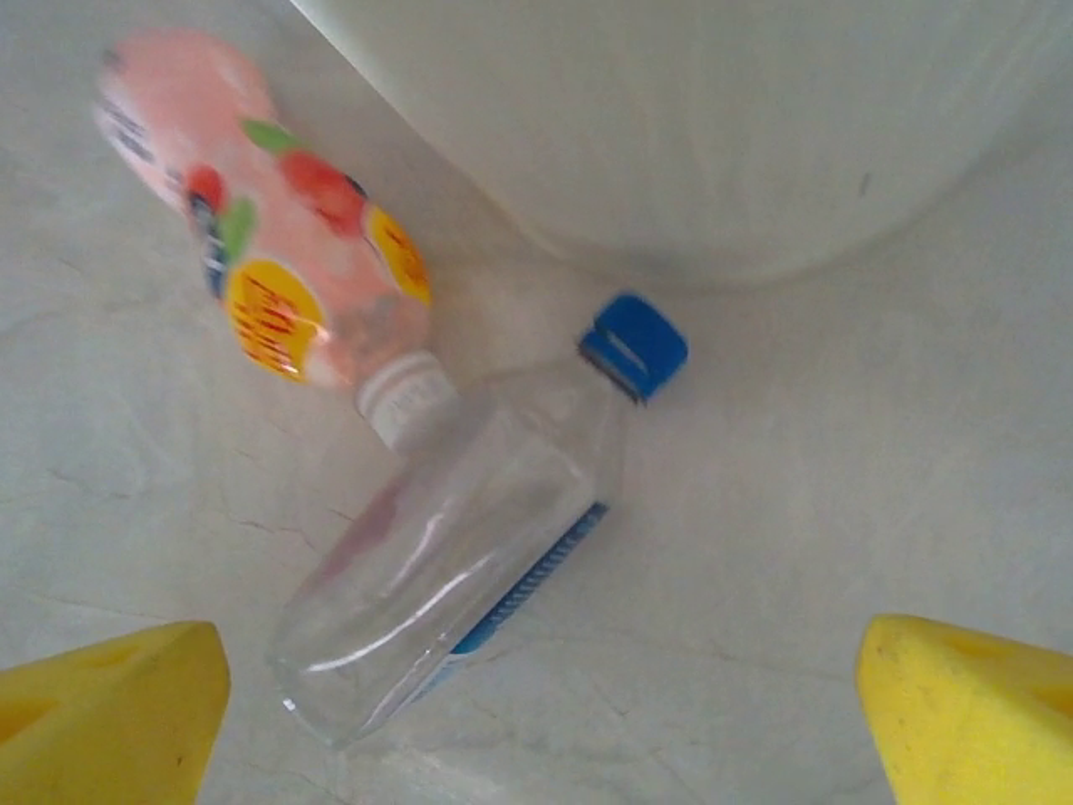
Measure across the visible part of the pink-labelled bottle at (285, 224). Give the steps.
True span ≈ 6.2 cm
Edges: (211, 292), (343, 173)
Apparent span = √((343 − 211)² + (292 − 173)²) = 178 px
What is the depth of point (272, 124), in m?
0.24
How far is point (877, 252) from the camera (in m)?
0.22
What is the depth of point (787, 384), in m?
0.22
